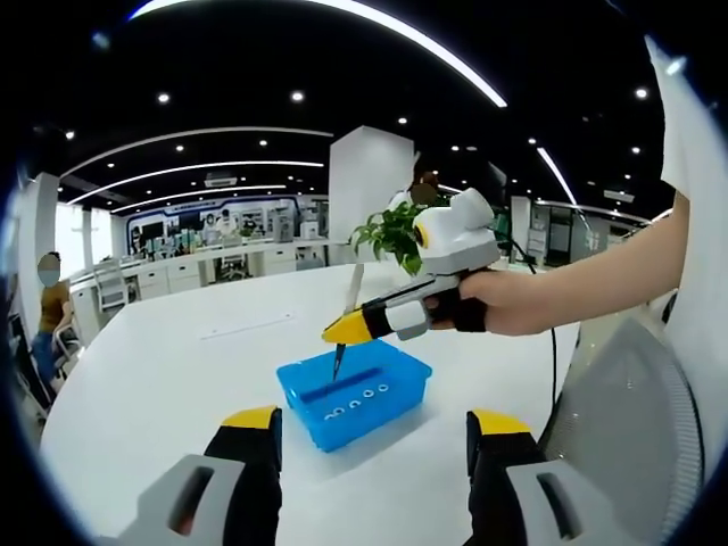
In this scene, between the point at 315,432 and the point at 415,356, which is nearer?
the point at 315,432

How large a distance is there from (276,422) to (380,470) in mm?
170

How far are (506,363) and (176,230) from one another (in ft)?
19.23

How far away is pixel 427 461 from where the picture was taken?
0.21 metres

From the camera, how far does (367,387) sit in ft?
1.09

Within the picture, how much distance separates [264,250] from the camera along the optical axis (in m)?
2.49

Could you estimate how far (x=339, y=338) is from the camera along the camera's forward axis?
21.6 centimetres

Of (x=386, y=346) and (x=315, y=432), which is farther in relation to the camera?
(x=386, y=346)

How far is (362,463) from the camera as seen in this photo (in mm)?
206

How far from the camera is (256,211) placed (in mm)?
4662

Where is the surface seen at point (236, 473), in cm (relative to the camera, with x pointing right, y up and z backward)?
(-4.2, -5.3, -4.7)

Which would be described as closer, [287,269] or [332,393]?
[332,393]

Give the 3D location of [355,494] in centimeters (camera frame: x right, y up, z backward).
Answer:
(-2.1, -18.8, -16.8)

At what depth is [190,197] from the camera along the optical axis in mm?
3866

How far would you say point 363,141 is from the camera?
2704mm

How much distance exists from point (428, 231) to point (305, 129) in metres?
3.78

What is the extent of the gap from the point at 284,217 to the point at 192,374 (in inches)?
126.86
